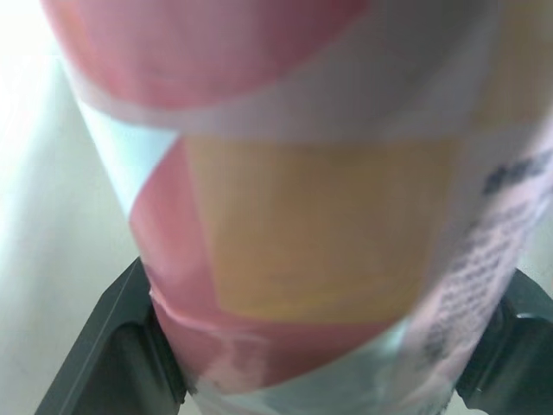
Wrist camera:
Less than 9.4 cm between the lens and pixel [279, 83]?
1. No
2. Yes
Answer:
2.
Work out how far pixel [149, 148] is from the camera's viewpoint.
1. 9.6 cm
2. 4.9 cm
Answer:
2.
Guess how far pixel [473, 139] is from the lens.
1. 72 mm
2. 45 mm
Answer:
2.
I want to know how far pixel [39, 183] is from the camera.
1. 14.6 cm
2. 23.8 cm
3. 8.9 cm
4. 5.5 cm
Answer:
1.
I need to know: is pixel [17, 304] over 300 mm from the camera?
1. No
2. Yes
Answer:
1.
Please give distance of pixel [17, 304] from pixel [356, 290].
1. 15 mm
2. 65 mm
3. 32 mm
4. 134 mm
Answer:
4.
